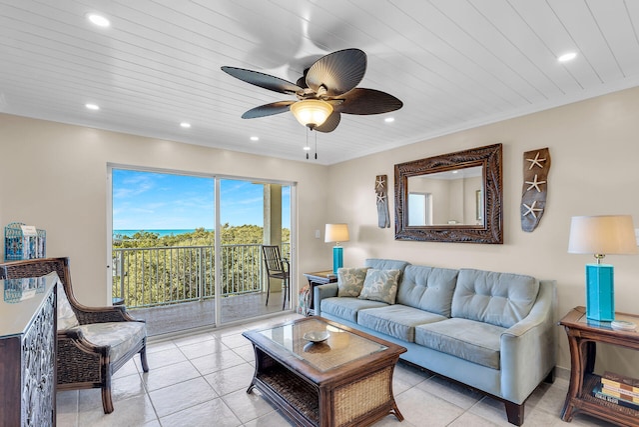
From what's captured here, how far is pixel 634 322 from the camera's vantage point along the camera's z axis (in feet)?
7.09

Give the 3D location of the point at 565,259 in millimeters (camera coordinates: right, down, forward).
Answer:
(2202, 411, 2727)

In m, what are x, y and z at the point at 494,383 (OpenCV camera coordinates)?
(1.28, 1.24, 2.22)

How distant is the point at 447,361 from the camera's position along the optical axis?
251cm

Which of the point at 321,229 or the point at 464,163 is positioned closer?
the point at 464,163

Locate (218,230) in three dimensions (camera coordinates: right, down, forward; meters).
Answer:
(-1.42, 0.24, 4.26)

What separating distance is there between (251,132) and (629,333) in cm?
375

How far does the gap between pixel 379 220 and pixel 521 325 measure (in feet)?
7.66

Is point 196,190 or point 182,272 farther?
point 182,272

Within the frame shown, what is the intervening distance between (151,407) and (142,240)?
2.76m

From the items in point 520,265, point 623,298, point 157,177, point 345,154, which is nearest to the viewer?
point 623,298

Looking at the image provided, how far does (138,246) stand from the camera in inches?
184

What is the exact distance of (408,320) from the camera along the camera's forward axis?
114 inches

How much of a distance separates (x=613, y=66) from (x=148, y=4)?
3.09m

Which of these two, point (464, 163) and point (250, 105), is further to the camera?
point (464, 163)

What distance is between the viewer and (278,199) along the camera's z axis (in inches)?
201

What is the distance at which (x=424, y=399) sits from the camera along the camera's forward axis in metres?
2.46

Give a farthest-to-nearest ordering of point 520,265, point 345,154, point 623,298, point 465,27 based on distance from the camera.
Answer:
1. point 345,154
2. point 520,265
3. point 623,298
4. point 465,27

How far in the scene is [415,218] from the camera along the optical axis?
3.96 metres

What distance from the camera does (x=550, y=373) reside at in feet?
8.69

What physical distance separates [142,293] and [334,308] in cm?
322

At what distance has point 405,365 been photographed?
3.04 metres

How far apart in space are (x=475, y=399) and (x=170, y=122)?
3915 millimetres
